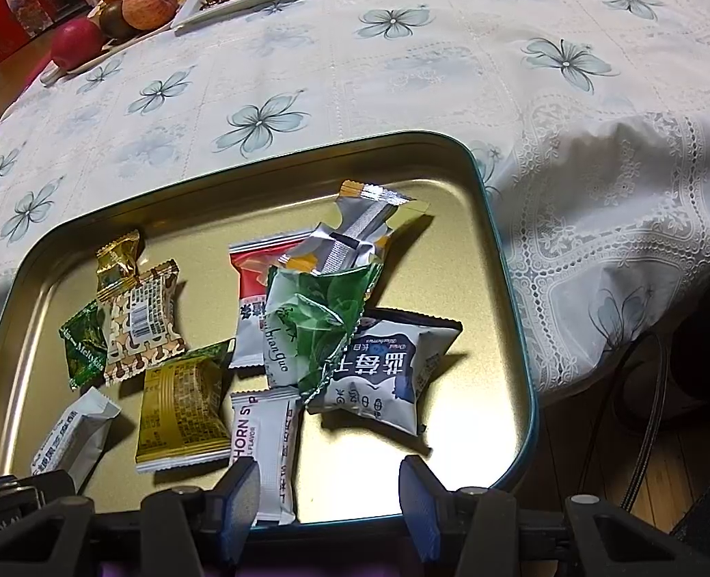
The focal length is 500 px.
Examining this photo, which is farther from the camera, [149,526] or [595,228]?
[595,228]

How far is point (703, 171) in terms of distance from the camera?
283 mm

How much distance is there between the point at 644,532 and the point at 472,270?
19.1 cm

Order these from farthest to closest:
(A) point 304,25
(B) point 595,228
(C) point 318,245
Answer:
(A) point 304,25 > (B) point 595,228 > (C) point 318,245

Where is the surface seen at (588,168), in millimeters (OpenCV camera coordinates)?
(147, -79, 294)

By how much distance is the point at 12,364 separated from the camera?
28.5cm

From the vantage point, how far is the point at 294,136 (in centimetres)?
37.0

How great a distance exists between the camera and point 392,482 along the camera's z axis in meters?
0.20

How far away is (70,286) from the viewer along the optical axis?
1.080 feet

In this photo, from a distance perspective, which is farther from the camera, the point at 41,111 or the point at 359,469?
the point at 41,111

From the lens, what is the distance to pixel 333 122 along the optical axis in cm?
37.0

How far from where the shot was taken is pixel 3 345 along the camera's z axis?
28.0cm

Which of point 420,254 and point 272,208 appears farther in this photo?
point 272,208

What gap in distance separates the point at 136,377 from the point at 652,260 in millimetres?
320

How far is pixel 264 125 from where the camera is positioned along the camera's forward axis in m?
0.39

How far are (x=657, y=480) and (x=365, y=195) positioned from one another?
1.366ft

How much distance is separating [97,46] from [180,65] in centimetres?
23.4

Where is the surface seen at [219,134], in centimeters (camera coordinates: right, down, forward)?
(-11.1, -13.0, 40.2)

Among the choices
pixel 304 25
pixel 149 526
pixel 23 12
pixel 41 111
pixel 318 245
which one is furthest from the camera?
pixel 23 12

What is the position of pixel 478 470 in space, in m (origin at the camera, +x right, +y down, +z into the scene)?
(0.051, 0.073, 0.195)

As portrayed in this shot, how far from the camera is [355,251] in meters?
0.26

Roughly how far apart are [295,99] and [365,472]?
1.022ft

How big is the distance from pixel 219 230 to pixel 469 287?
0.537ft
